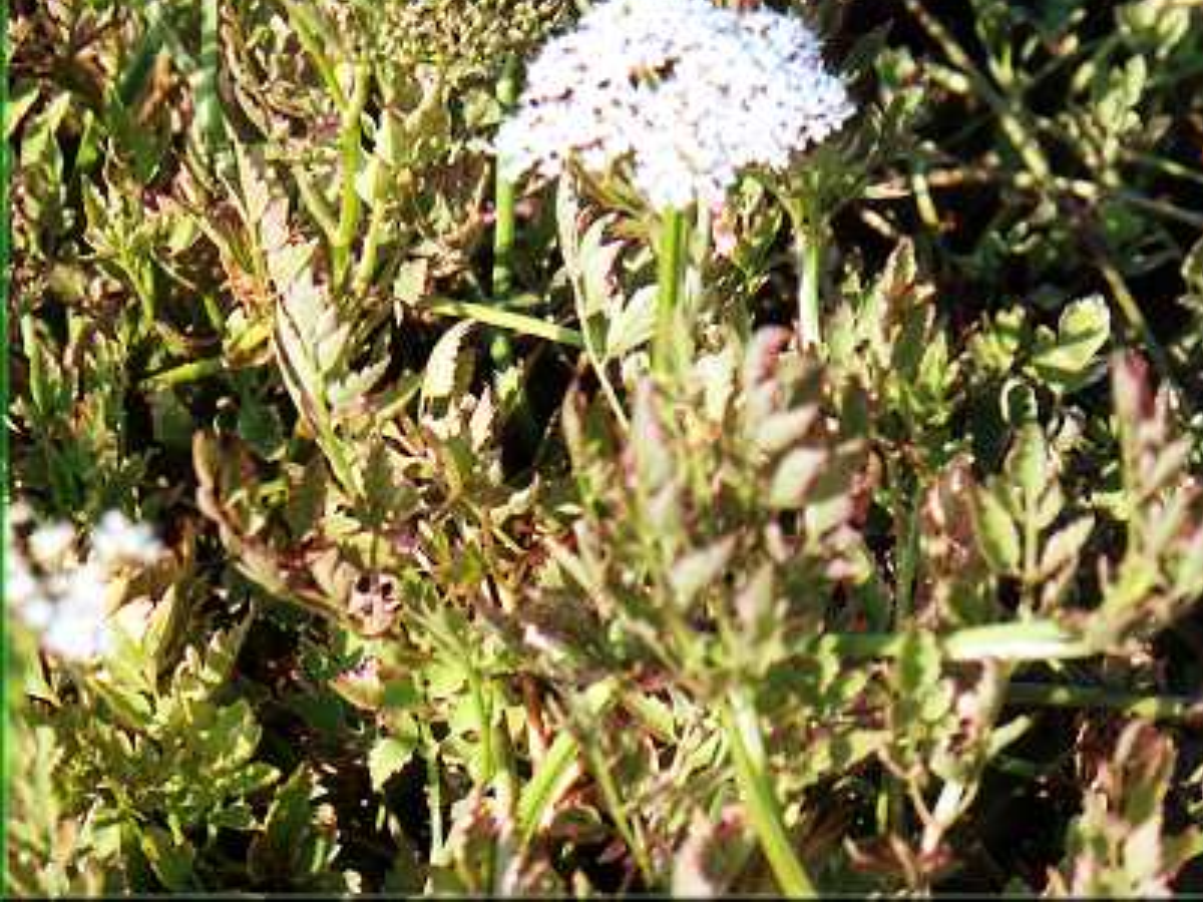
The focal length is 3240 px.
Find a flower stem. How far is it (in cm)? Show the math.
Pixel: (669, 290)
Endpoints: (663, 374), (675, 208)
Span in the image = sqrt((675 - 663)**2 + (374 - 208)**2) = 166 px
Actual span ~ 2.2 cm
Distance = focal length * actual span / span in the image = 3240 * 2.2 / 166 = 42.9 cm
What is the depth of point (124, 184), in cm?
52.4
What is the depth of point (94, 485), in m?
0.499
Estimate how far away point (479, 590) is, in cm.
48.2
